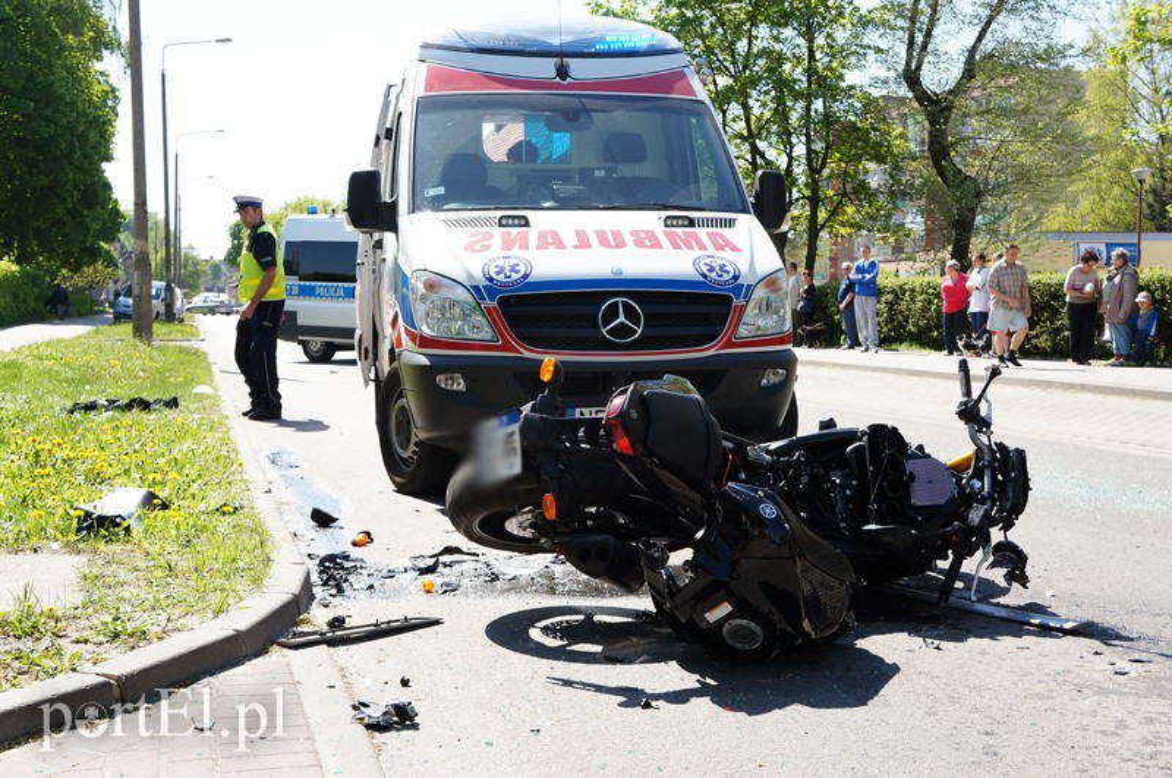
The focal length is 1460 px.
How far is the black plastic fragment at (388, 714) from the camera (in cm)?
441.8
